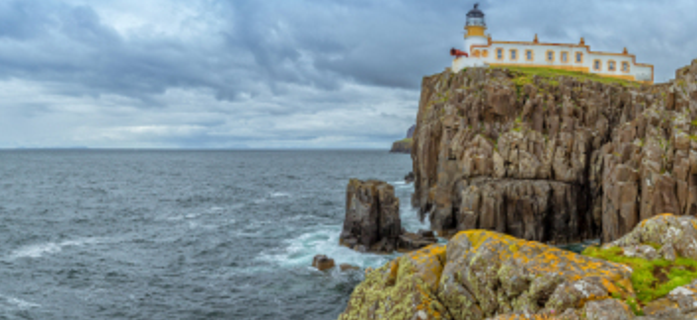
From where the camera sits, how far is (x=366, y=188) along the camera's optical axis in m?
62.9

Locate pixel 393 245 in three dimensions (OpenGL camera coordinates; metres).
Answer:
(5.45, -9.90, -60.77)

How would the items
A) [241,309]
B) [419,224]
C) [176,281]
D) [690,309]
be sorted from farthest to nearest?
1. [419,224]
2. [176,281]
3. [241,309]
4. [690,309]

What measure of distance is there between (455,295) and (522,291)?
2.15 m

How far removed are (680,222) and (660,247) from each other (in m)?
1.38

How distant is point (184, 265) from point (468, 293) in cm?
4875

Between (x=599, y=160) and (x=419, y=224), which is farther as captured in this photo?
(x=419, y=224)

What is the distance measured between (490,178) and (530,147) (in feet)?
23.8

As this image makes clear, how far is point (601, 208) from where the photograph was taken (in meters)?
60.2

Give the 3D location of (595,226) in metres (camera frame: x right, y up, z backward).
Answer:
(31.43, -8.37, -63.51)

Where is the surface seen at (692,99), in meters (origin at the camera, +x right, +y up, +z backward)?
(37.44, 6.69, -53.57)

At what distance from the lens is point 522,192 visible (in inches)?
2538

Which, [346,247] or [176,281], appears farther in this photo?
[346,247]

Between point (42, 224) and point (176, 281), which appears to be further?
point (42, 224)

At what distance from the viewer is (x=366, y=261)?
5558cm

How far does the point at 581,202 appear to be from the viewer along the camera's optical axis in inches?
2584

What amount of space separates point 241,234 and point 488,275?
63.8 meters

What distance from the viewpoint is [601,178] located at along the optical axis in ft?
205

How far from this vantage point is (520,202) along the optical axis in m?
63.8

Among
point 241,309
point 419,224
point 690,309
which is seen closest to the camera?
point 690,309

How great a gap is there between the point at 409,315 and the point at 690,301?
287 inches

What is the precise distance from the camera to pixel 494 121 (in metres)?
77.9

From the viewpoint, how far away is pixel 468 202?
65.6 metres
